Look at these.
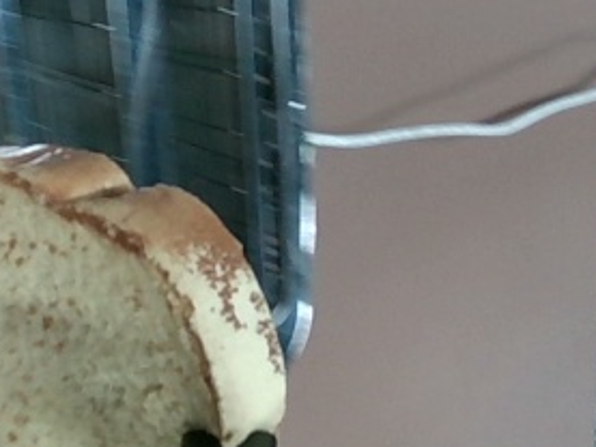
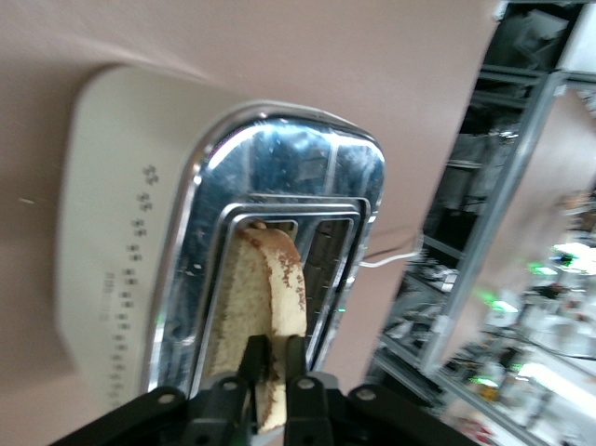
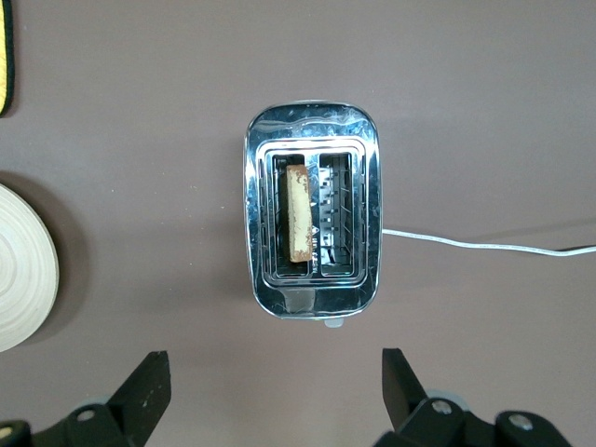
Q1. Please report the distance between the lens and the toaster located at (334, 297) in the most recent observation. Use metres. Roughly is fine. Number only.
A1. 0.42

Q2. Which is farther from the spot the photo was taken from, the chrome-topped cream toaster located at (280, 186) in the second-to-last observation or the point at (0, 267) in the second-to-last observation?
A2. point at (0, 267) in the second-to-last observation

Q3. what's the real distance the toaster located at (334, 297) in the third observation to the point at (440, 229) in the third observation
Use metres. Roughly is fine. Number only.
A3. 0.27

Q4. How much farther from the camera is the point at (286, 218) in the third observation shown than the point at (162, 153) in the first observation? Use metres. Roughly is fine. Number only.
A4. 0.10

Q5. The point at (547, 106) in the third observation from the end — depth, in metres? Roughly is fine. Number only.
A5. 0.73

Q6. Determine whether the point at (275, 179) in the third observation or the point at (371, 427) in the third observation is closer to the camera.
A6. point at (275, 179) in the third observation

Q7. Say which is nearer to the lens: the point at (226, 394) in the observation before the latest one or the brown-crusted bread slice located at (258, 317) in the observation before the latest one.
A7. point at (226, 394) in the observation before the latest one

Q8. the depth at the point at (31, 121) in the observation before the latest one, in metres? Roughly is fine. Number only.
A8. 0.24

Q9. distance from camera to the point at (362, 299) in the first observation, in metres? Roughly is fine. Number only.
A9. 0.66

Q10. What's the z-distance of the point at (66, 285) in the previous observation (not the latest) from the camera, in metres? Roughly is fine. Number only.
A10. 0.26

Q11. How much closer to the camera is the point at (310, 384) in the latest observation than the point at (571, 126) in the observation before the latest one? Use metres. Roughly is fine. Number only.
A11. 0.86

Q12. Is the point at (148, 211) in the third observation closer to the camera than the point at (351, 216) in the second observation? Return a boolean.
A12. False

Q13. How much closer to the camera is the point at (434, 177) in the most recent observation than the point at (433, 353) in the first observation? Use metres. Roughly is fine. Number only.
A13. 0.16

